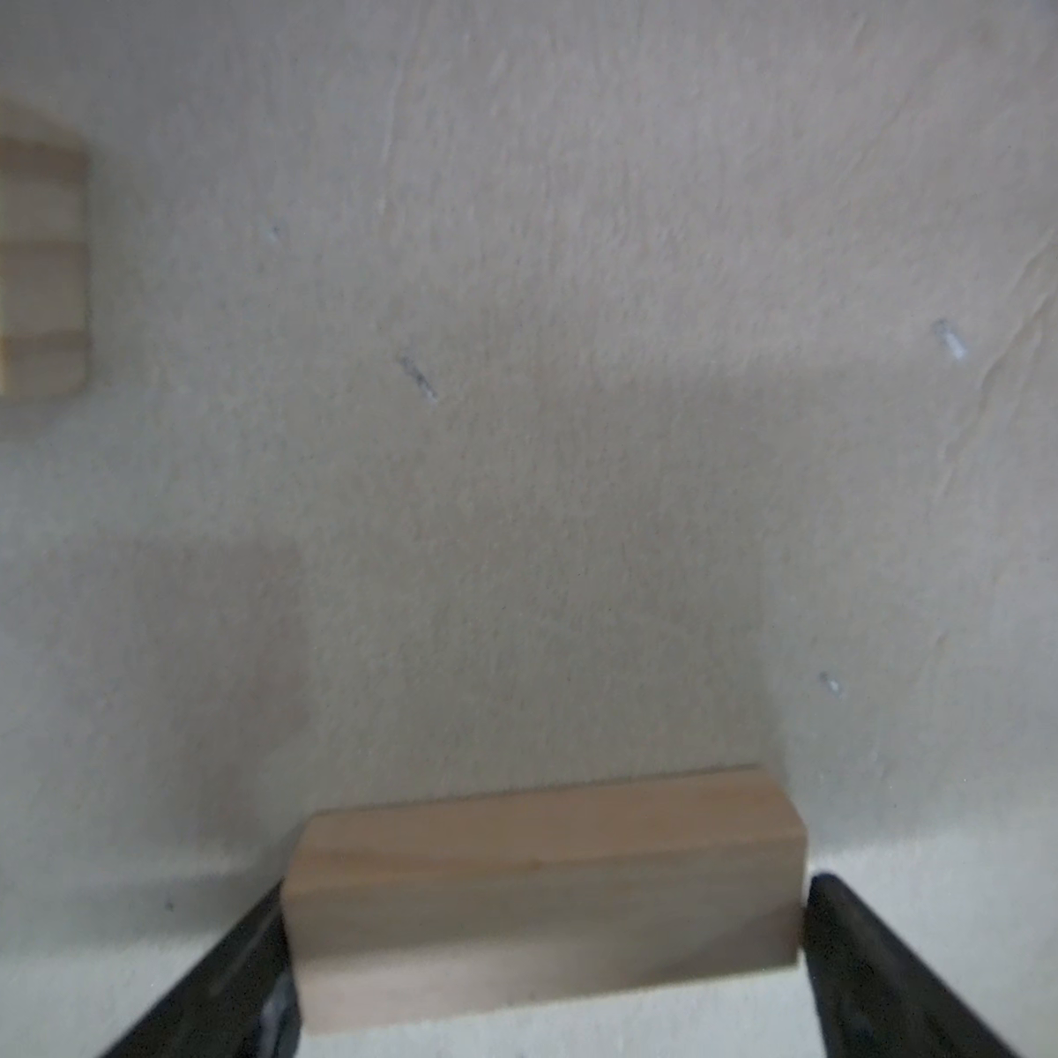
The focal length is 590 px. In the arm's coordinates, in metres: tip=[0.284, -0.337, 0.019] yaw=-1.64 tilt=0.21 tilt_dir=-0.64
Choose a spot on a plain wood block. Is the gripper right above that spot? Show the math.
Plain wood block: at (472, 905)
Going straight down, the gripper lands at: (560, 852)
Gap right in the picture ≈ -0.013 m
Gap up in the picture ≈ 0.002 m
Picture right, in the arm's axes = (cos(yaw), sin(yaw)) = (cos(-1.64), sin(-1.64)) = (-0.069, -0.998)
Picture up, in the arm's axes = (-sin(yaw), cos(yaw)) = (0.998, -0.069)
Move = gap right × picture right + gap up × picture up = -0.013 × (-0.069, -0.998) + 0.002 × (0.998, -0.069) = (0.003, 0.013) m
New position = tip + move = (0.284, -0.337) + (0.003, 0.013) = (0.287, -0.324) m
Distance to move = √(0.003² + 0.013²) = 0.013 m
Lined up (within 0.02 m)? 0.013 < 0.02, so yes
